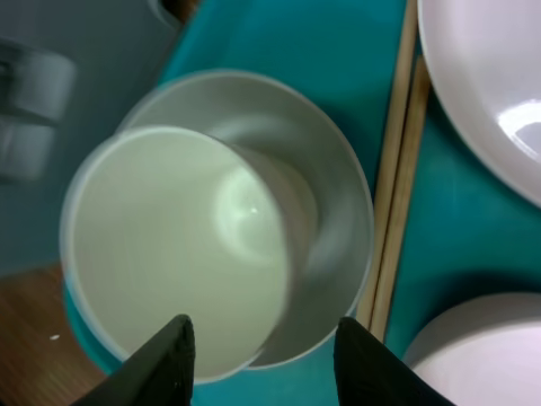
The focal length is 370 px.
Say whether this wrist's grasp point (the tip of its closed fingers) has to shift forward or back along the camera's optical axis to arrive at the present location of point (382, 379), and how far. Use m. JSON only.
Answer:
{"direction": "back", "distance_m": 0.032}

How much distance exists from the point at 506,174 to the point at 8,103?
204 millimetres

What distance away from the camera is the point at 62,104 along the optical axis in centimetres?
16.3

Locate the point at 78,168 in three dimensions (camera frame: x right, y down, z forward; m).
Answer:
(-0.102, -0.018, 0.191)

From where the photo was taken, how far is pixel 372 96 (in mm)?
179

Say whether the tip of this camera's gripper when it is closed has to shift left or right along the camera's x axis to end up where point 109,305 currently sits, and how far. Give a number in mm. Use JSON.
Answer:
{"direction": "left", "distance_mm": 53}

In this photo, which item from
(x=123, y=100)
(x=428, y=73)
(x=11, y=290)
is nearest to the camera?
(x=428, y=73)

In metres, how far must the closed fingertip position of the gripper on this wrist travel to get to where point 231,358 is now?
0.028

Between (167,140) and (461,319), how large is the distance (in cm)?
14.2

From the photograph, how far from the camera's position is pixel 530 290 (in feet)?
0.546

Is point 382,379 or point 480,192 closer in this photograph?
point 382,379

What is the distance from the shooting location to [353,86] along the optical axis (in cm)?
18.1

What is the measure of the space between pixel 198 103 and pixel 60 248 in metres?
0.127

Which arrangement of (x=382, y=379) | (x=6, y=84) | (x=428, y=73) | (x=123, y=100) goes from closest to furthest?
1. (x=382, y=379)
2. (x=6, y=84)
3. (x=428, y=73)
4. (x=123, y=100)

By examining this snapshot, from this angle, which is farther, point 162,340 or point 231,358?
point 231,358

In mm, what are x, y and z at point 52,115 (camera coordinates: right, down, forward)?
(-99, -40, 163)

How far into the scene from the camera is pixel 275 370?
0.696ft

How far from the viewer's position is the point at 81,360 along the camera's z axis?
0.871ft

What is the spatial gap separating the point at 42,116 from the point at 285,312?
0.137 metres

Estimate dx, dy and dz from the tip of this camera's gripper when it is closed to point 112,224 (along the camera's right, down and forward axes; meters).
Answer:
(-0.056, -0.026, 0.037)

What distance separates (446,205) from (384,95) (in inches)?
2.37

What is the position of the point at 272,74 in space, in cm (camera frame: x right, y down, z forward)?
(0.1, -6.8, 19.4)

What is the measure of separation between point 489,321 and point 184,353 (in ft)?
0.410

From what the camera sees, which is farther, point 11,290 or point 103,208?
point 11,290

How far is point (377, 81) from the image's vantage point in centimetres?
17.8

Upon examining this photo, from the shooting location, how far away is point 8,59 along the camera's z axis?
0.440 ft

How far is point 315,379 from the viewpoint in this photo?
0.205m
